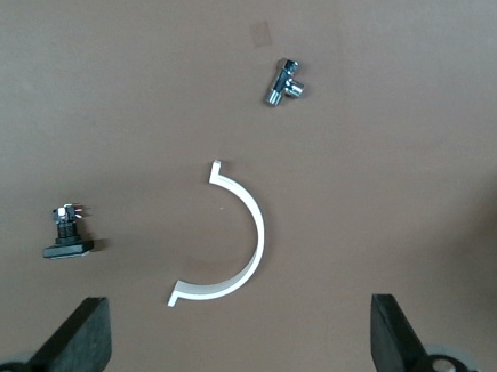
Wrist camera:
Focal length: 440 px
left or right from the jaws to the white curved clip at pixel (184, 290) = Left.
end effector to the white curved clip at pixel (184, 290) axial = 387 mm.
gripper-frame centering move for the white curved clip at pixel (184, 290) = Left by 101 mm / down by 167 mm.
